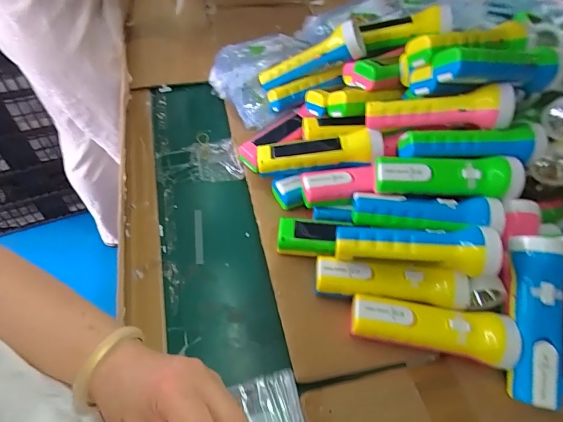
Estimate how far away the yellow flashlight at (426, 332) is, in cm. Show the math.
Edges: (352, 307), (521, 347)
Actual size ≈ 18.4 cm
Apparent size = sqrt((521 - 352)^2 + (347 - 307)^2) = 174 px
Focal length ≈ 370 px
Depth = focal length * actual size / apparent size = 370 * 18.4 / 174 = 39.1 cm
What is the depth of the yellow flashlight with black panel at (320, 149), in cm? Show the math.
Edges: (256, 159), (383, 143)
Actual size ≈ 16.9 cm
Apparent size = sqrt((383 - 256)^2 + (159 - 143)^2) = 128 px
Depth = focal length * actual size / apparent size = 370 * 16.9 / 128 = 48.9 cm
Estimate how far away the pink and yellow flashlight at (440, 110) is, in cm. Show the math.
Edges: (364, 117), (516, 104)
Actual size ≈ 18.3 cm
Apparent size = sqrt((516 - 364)^2 + (117 - 104)^2) = 153 px
Depth = focal length * actual size / apparent size = 370 * 18.3 / 153 = 44.3 cm
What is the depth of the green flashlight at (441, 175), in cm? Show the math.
Edges: (374, 178), (525, 178)
Actual size ≈ 17.7 cm
Apparent size = 525 - 374 = 151 px
Depth = focal length * actual size / apparent size = 370 * 17.7 / 151 = 43.4 cm
